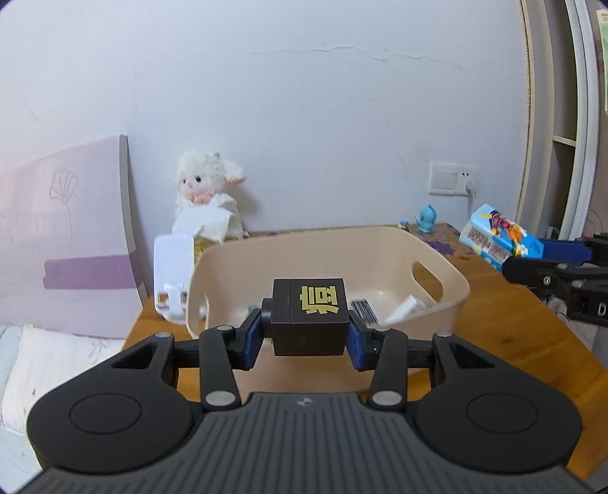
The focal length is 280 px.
<question>Less than 60 centimetres from the camera: is that where the white tissue holder at column 170, row 273 is? Return a boolean.</question>
<answer>True</answer>
<question>Quick check: how far is point column 288, row 160 from the white plush lamb at column 206, row 190 in centimeters? A rough figure will do.</question>
<answer>21 centimetres.</answer>
<question>Estimate, in the real 3D scene, the distance from the pink panel at column 68, row 235 to the beige bin at column 448, row 273. (Unit: centimeters) A rough figure will do.</question>
<answer>86 centimetres.</answer>
<question>Estimate, in the real 3D scene, the distance from point column 303, row 313 to the round wooden table at column 523, row 334. (Unit: centimeters) A rough figure will do.</question>
<answer>42 centimetres.</answer>
<question>Pick the farther one: the round wooden table at column 523, row 334 or the white plush lamb at column 206, row 190.</question>
<answer>The white plush lamb.</answer>
<question>Compute the depth of the pink panel at column 68, row 235 in camera coordinates. (Unit: centimeters) A rough figure will do.</question>
<answer>57 centimetres.</answer>
